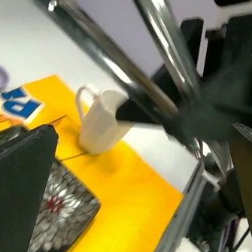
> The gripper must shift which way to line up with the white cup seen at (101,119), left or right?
Left
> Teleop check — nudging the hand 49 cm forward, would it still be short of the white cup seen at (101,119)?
No
